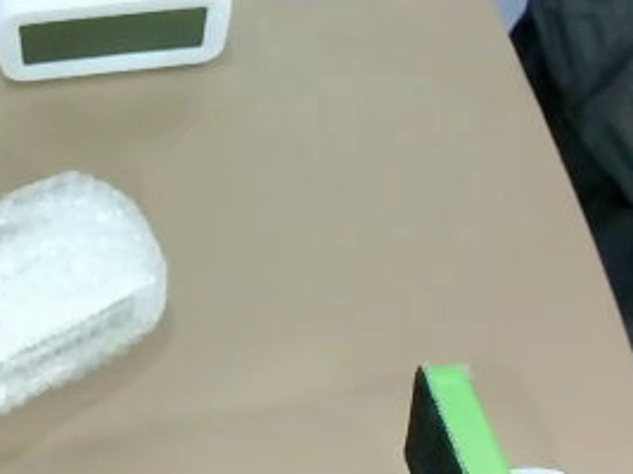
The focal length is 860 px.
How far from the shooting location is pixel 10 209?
389mm

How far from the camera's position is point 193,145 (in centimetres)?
50.2

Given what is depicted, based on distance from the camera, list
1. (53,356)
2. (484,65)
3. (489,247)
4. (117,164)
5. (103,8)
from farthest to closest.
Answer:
(484,65)
(489,247)
(117,164)
(103,8)
(53,356)

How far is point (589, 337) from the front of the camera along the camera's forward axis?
1.685ft

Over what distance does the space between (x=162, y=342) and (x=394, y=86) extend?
0.223 metres

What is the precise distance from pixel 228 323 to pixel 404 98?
0.189m

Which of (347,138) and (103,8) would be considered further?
(347,138)

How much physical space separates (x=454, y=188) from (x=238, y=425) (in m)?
0.197

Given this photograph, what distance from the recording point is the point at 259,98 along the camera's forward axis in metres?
0.525

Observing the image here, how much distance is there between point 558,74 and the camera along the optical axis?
72.7 cm

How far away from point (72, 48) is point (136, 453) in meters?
0.230

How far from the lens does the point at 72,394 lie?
434 mm

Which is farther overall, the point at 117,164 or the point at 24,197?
the point at 117,164

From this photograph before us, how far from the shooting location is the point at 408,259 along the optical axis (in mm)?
507

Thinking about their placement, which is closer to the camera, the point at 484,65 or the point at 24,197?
the point at 24,197

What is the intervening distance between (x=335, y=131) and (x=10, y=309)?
24.0cm

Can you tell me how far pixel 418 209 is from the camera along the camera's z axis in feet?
1.707

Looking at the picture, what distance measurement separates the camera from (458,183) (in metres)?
0.533

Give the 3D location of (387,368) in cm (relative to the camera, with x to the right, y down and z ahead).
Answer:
(4.0, 7.3, 47.8)

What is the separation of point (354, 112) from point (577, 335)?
19.5 cm

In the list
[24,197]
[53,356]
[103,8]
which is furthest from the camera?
[103,8]

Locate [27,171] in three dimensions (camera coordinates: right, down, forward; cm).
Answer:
(-16.4, -3.6, 47.3)

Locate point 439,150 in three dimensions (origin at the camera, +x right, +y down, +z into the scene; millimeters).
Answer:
(78, -53, 539)
